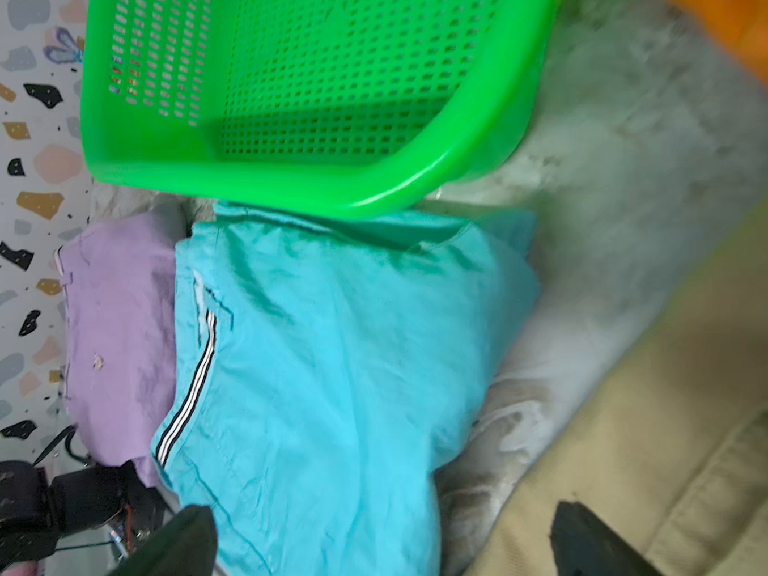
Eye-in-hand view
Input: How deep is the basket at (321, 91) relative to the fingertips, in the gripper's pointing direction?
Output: 24.4 centimeters ahead.
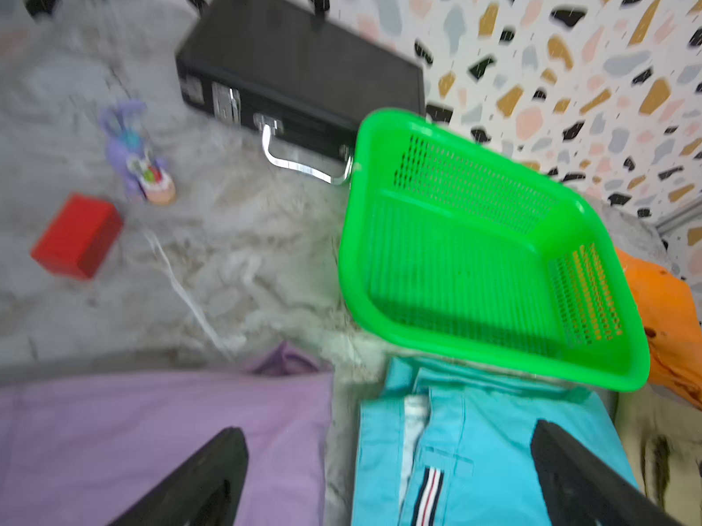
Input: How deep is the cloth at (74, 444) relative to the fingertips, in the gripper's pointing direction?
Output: 4.8 centimeters ahead.
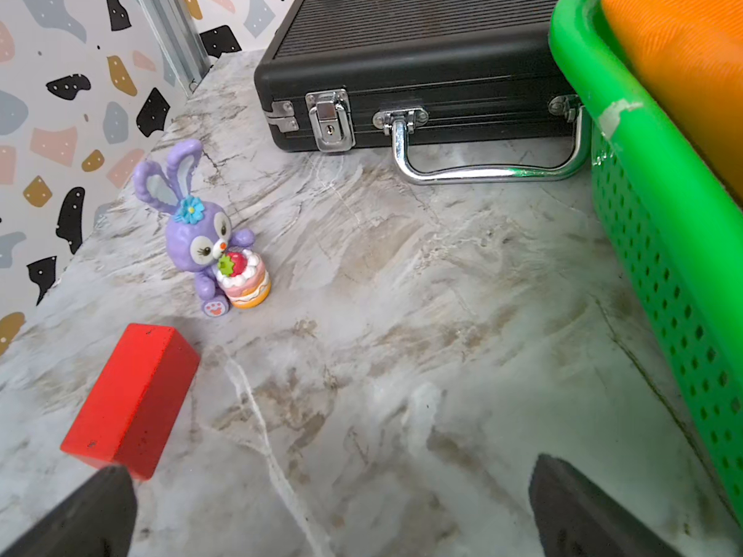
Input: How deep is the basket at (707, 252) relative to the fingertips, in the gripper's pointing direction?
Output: 1.9 centimeters ahead.
